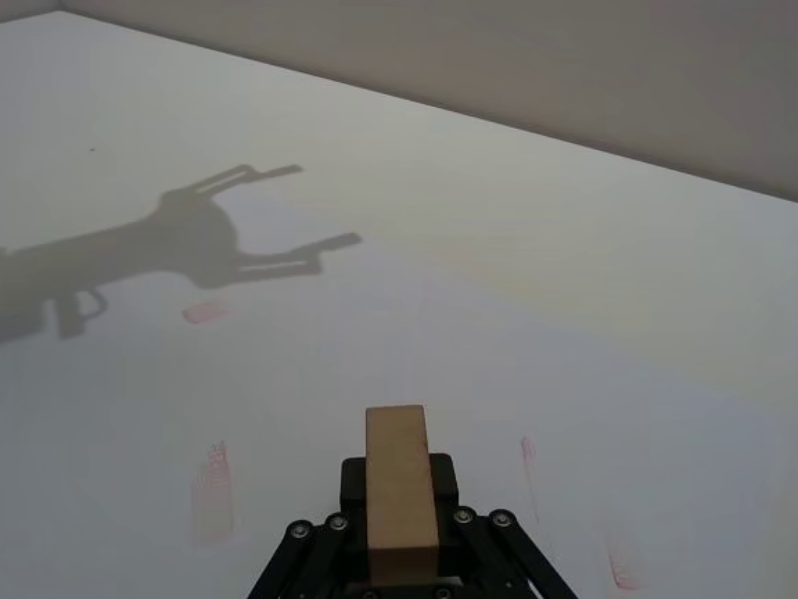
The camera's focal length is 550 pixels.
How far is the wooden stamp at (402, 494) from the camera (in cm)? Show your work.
Actual size: about 1.8 cm
Endpoints: (365, 497), (434, 493)
Apparent size = sqrt((434 - 365)^2 + (497 - 493)^2) = 69 px
Depth = focal length * actual size / apparent size = 550 * 1.8 / 69 = 14.3 cm
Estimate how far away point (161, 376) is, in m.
0.216
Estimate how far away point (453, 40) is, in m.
0.380
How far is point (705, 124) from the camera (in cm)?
32.4
